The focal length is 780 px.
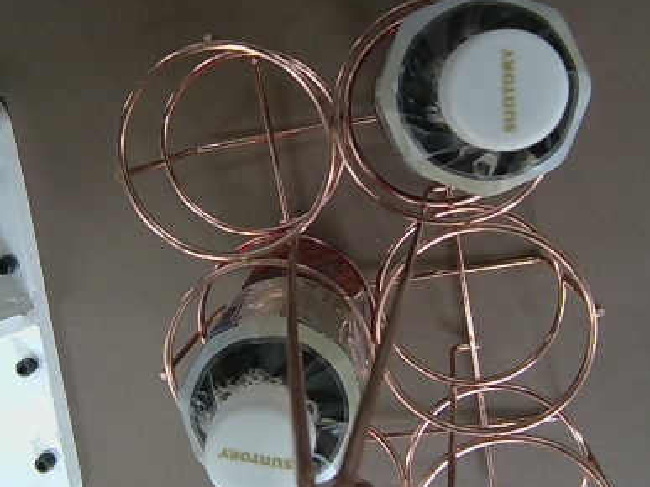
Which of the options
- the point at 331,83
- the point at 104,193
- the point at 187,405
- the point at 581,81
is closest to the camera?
the point at 581,81

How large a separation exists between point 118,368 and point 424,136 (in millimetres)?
307

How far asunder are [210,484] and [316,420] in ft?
0.85

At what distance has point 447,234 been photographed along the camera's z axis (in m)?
0.40

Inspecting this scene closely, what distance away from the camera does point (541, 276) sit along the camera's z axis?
41.1cm

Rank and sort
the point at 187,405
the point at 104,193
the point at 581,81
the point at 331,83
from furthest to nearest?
the point at 104,193 > the point at 331,83 > the point at 187,405 > the point at 581,81

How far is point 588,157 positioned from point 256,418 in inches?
9.99

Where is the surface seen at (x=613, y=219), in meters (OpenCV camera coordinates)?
(0.148, -0.012, 0.400)

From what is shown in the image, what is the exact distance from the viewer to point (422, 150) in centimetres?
21.5

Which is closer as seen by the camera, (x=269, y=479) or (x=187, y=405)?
(x=269, y=479)

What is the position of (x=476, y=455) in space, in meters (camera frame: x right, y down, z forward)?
(0.083, 0.117, 0.435)

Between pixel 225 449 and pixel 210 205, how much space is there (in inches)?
9.15

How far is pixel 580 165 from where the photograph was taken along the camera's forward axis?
1.303 ft

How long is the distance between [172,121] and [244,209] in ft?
0.20

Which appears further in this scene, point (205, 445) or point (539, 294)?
point (539, 294)

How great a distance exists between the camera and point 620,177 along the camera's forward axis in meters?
0.40

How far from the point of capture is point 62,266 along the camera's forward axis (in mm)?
454

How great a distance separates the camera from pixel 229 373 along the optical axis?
22.8 centimetres

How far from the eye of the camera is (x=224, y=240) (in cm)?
43.5

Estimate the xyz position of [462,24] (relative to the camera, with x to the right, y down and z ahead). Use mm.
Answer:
(36, -58, 206)

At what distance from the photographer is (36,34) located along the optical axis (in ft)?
1.41

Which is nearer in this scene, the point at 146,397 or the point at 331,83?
the point at 331,83

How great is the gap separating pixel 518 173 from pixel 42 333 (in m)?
0.34
